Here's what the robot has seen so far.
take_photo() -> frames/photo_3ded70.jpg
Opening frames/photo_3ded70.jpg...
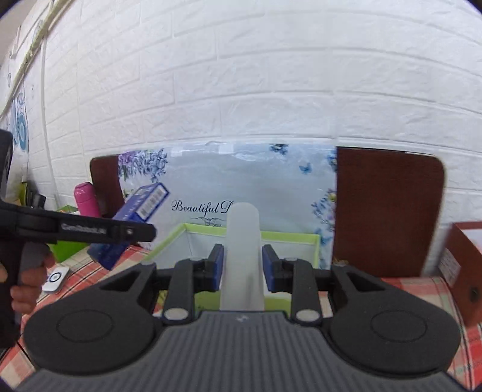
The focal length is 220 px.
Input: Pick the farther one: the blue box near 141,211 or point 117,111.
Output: Point 117,111.
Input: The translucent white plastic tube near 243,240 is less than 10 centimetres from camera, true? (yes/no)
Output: no
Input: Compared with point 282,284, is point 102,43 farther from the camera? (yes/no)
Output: yes
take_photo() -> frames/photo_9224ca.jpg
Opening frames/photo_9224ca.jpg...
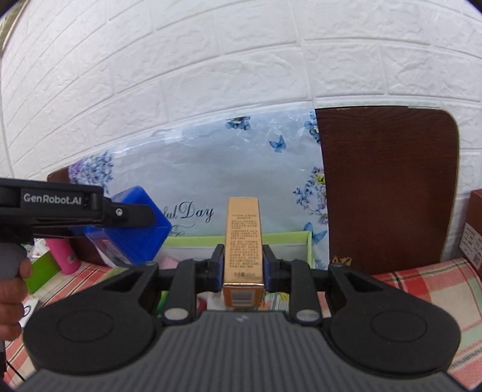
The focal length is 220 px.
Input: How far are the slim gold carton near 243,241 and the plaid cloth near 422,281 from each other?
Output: Approximately 30.1 centimetres.
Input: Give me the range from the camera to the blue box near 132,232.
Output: Around 15.1 centimetres.
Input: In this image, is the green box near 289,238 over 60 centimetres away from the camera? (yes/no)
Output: no
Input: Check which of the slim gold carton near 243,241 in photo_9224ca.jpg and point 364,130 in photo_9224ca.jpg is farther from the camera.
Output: Point 364,130 in photo_9224ca.jpg is more distant.
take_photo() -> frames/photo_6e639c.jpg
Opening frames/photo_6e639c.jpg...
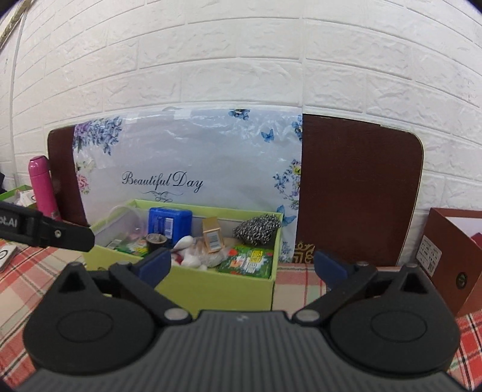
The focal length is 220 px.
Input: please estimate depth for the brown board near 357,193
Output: Looks like 31.9 centimetres.
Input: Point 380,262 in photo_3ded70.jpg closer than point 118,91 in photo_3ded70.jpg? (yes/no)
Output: yes
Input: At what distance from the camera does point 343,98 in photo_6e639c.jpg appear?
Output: The depth is 30.2 centimetres.
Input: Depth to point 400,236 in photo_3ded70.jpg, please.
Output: It's about 32.8 centimetres away.
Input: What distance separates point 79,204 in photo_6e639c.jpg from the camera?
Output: Roughly 46.0 centimetres from the viewpoint.
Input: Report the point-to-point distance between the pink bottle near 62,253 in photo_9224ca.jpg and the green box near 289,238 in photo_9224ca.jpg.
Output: roughly 56.4 centimetres
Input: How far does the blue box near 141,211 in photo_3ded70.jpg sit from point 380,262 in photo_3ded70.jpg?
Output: It comes to 41.0 centimetres.
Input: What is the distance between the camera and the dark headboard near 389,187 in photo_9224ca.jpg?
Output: It's about 24.4 centimetres away.
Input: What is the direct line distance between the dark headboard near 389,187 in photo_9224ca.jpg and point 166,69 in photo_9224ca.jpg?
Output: Around 34.8 centimetres, point to point.
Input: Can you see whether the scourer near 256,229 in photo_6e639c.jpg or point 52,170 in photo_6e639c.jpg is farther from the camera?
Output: point 52,170 in photo_6e639c.jpg
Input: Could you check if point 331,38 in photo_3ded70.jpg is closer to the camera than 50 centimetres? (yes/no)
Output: yes
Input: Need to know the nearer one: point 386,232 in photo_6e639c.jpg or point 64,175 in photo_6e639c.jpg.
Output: Going with point 386,232 in photo_6e639c.jpg.
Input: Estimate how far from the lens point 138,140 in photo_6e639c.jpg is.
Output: Looks like 36.9 centimetres.
